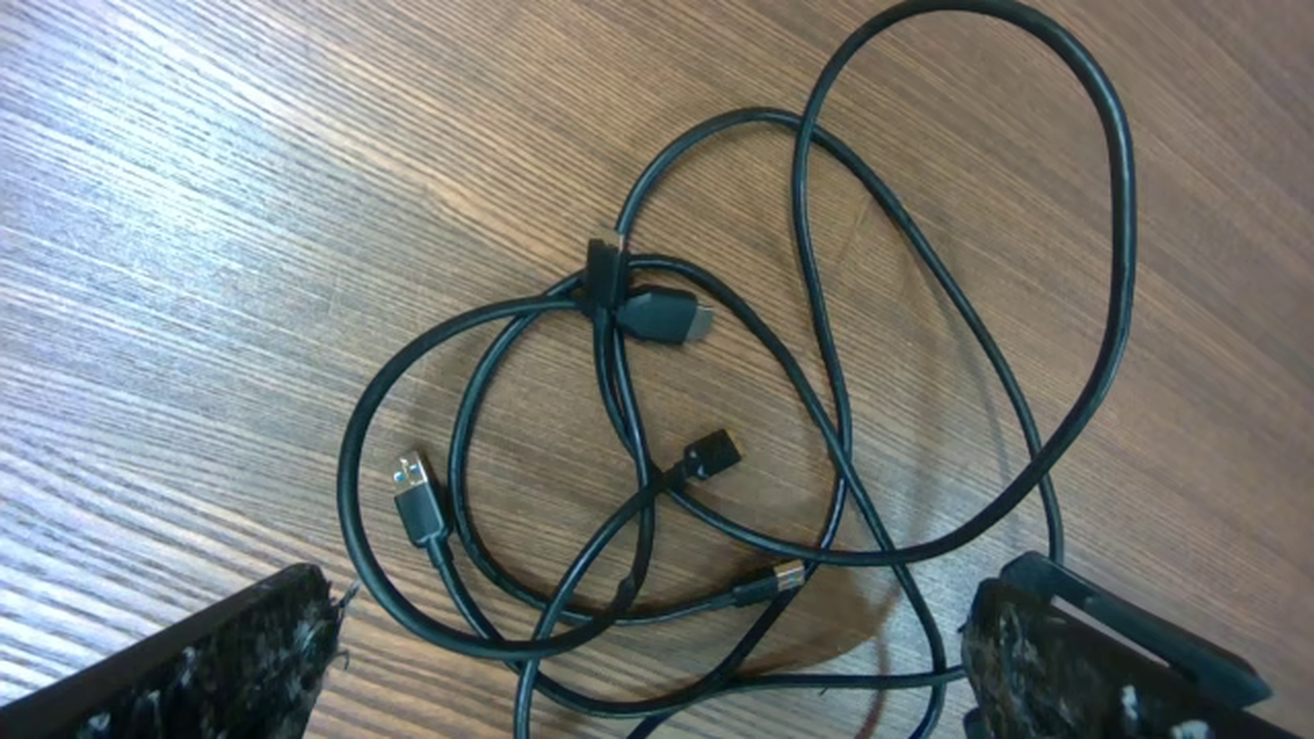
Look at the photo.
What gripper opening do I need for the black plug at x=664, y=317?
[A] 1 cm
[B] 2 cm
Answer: B
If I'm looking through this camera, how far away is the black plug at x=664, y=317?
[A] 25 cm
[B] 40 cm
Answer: A
